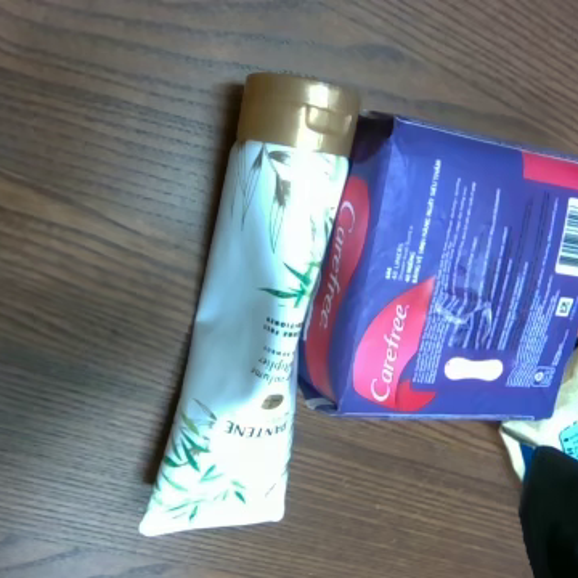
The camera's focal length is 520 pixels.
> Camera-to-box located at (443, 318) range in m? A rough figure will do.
0.21 m
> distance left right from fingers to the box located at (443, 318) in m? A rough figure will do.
0.08 m to the right
